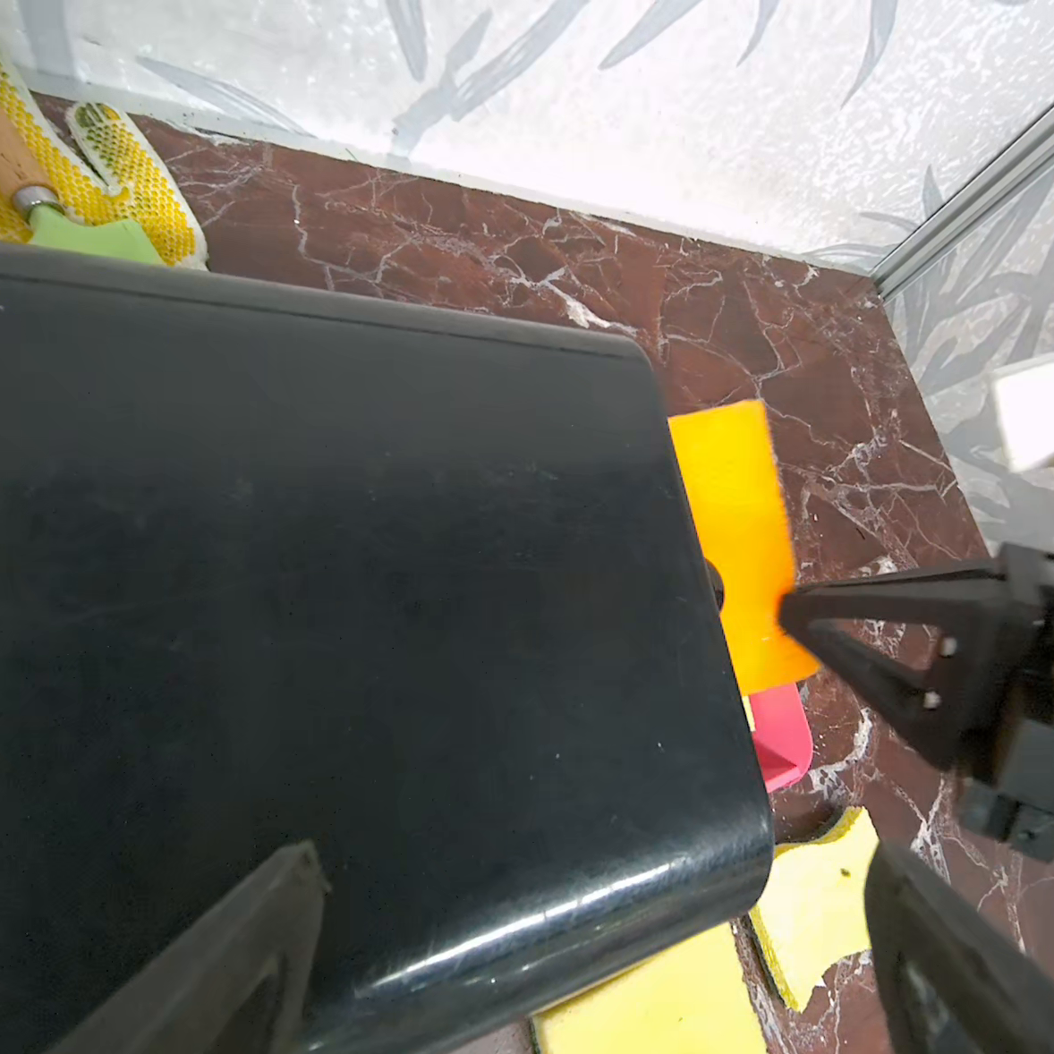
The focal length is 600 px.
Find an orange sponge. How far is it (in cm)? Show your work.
Location: (721, 437)
Edges: (715, 408), (775, 685)
Apparent size = √((775 − 715)² + (685 − 408)²) = 283 px
Actual size ≈ 11.3 cm
Depth = focal length × actual size ÷ apparent size = 600 × 11.3 ÷ 283 = 24.0 cm
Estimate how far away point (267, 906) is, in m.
0.081
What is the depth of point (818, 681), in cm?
45.8
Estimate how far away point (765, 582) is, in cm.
25.6
